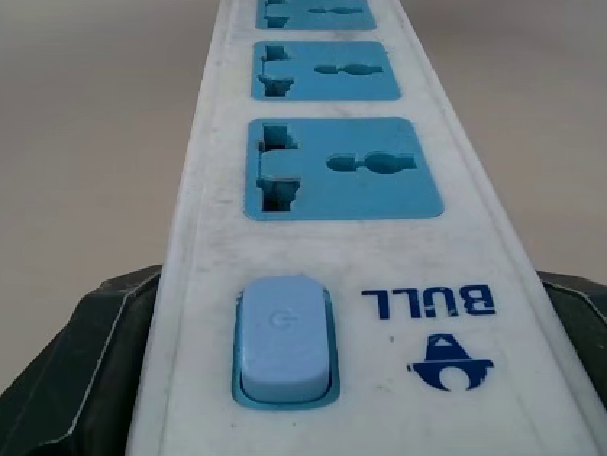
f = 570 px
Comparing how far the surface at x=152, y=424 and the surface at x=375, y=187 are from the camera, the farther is the surface at x=375, y=187.
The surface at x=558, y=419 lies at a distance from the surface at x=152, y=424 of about two inches.
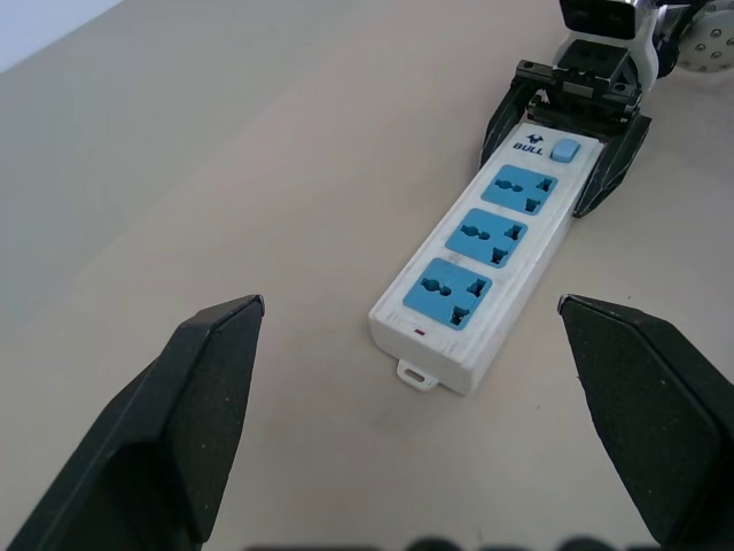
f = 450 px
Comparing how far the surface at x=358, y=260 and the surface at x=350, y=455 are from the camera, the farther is the surface at x=358, y=260.
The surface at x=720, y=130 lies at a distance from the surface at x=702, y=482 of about thirteen inches.
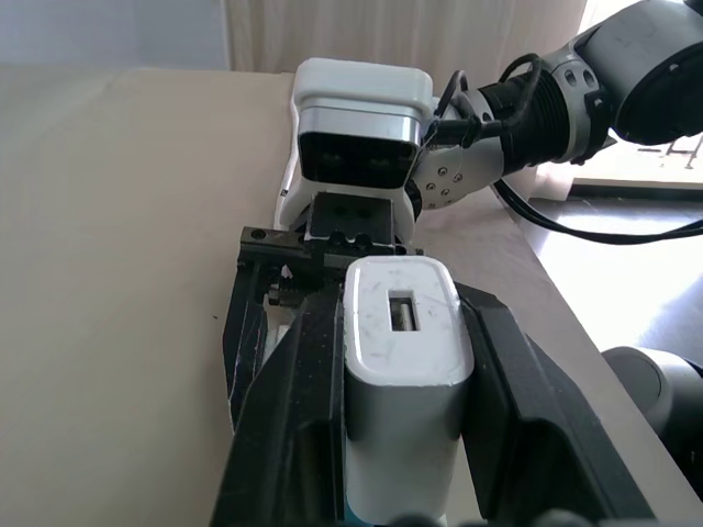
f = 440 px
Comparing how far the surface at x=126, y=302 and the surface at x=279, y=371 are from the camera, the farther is the surface at x=126, y=302.
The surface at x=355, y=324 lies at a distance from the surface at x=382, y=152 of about three inches.
